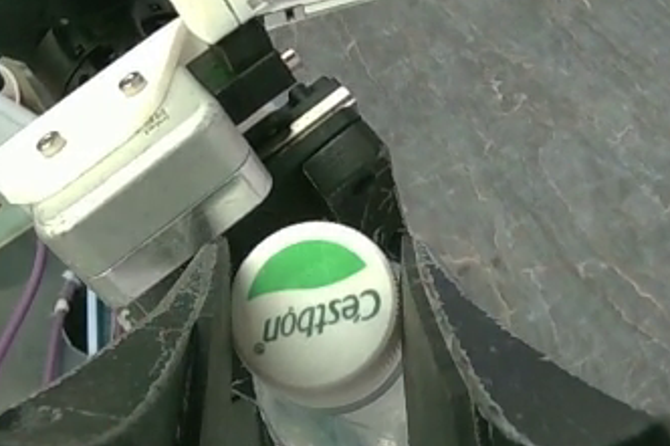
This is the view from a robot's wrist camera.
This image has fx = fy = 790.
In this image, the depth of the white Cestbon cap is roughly 14 cm.
